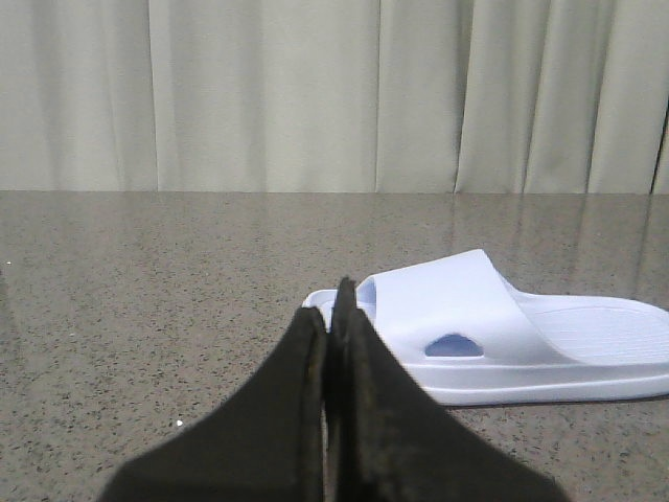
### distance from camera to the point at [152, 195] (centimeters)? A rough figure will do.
approximately 74 centimeters

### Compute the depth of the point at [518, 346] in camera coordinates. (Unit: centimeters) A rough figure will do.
approximately 27 centimeters

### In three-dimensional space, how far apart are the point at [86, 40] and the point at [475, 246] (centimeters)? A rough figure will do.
approximately 56 centimeters

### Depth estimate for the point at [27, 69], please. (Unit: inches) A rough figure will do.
approximately 27 inches

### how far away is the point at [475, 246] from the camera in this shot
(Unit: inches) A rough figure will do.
approximately 21 inches

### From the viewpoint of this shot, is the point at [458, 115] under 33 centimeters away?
nope

